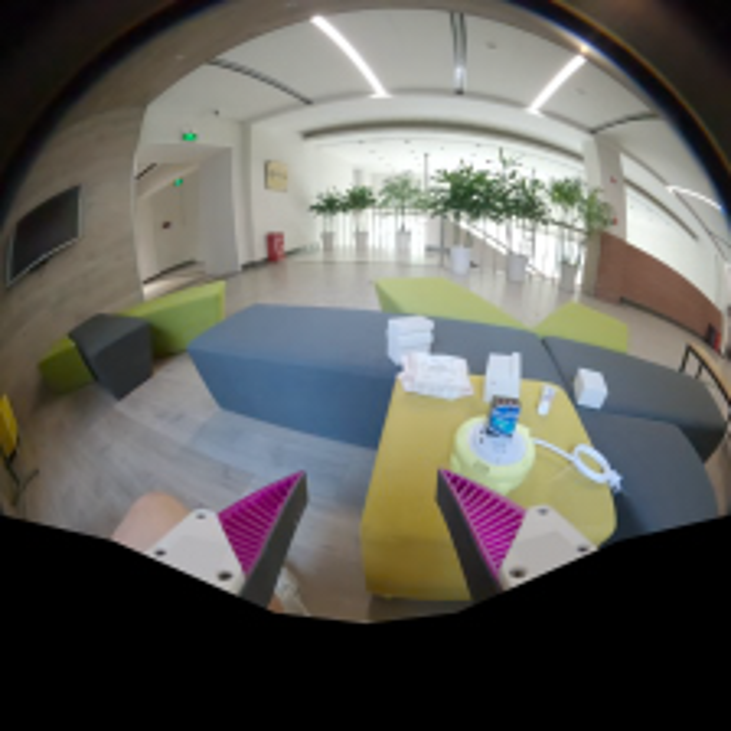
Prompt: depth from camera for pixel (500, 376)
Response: 19.8 in

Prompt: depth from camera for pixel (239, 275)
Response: 164.9 in

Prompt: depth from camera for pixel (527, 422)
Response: 18.9 in

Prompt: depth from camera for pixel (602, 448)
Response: 17.2 in

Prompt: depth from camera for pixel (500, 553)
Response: 2.8 in

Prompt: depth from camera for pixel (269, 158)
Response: 164.6 in

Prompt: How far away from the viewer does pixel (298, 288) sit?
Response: 127.5 in

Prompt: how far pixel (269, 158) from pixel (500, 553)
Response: 239.5 in

